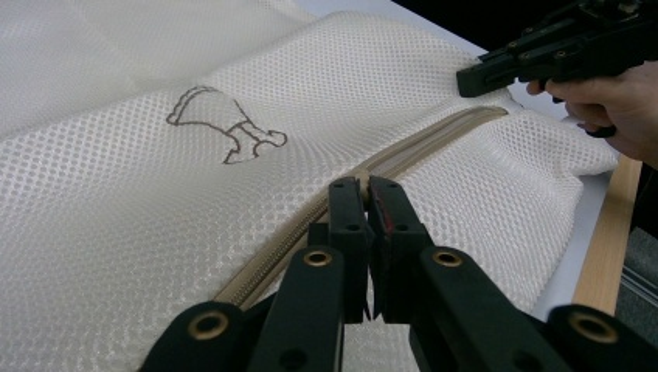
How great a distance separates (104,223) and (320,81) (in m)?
0.176

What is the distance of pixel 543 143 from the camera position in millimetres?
218

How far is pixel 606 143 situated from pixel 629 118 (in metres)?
0.036

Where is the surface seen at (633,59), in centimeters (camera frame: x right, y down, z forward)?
(19.9, -8.3, 21.8)

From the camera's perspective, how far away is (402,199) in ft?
0.315

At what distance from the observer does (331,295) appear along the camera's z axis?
62 millimetres

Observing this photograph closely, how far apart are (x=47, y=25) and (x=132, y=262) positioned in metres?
0.260

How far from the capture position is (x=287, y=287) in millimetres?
64

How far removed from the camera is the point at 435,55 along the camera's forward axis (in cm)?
26.1

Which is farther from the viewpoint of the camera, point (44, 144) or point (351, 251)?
point (44, 144)

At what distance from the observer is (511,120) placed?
222mm

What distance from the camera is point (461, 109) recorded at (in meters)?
0.240

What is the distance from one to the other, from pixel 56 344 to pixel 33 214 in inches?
3.63

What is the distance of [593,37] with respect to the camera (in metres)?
0.215

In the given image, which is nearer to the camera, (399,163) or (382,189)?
(382,189)

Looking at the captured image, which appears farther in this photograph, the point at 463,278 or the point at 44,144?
the point at 44,144

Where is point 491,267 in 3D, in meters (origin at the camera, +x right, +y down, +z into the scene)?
(0.083, 0.042, 0.172)

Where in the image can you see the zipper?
(311, 222)
